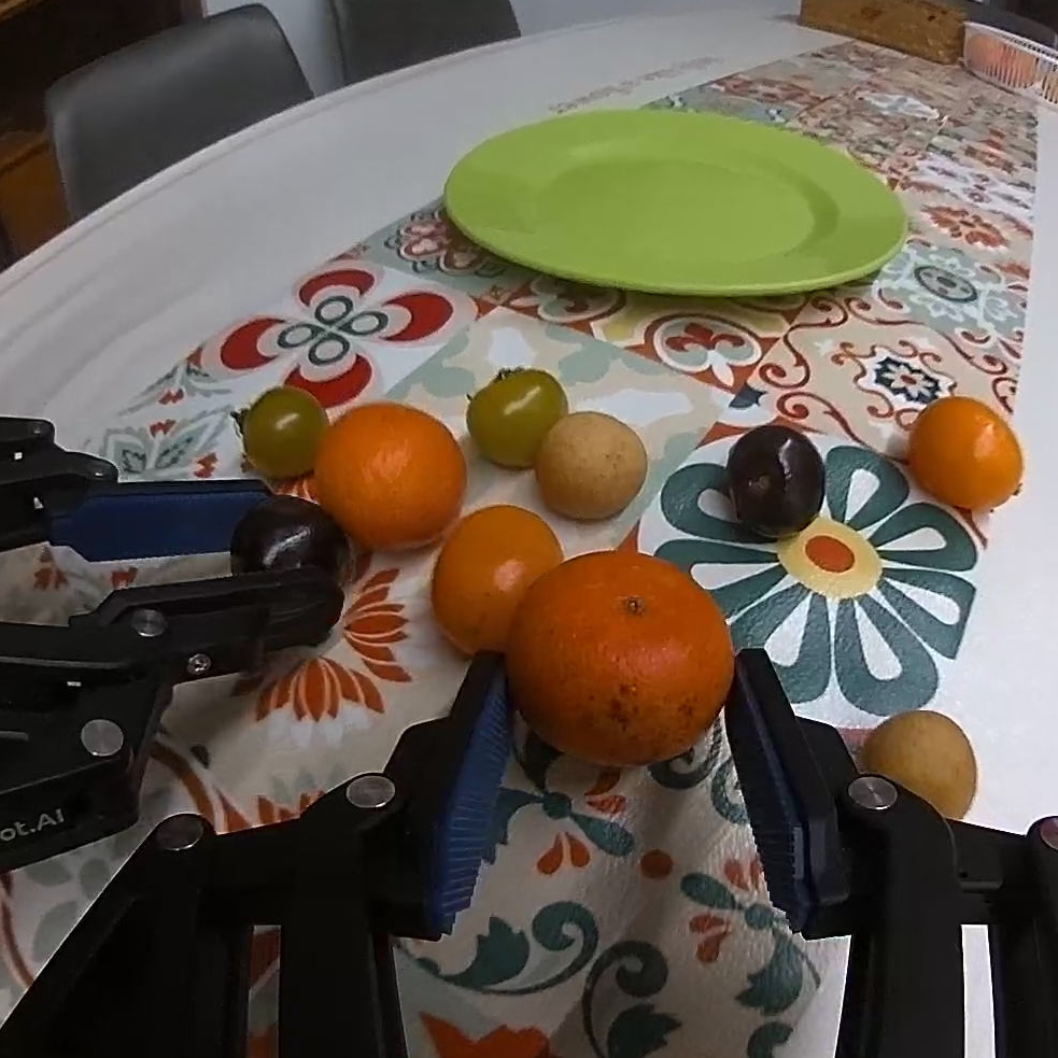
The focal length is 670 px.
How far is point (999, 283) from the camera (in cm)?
28.1
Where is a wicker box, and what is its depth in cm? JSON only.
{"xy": [900, 20], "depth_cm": 74.7}
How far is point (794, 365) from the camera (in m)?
0.22
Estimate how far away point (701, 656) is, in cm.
10.8
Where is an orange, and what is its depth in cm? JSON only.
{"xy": [619, 647], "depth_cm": 10.5}
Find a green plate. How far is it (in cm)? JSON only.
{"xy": [631, 200], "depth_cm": 30.1}
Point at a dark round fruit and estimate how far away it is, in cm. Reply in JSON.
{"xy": [774, 467], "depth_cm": 16.4}
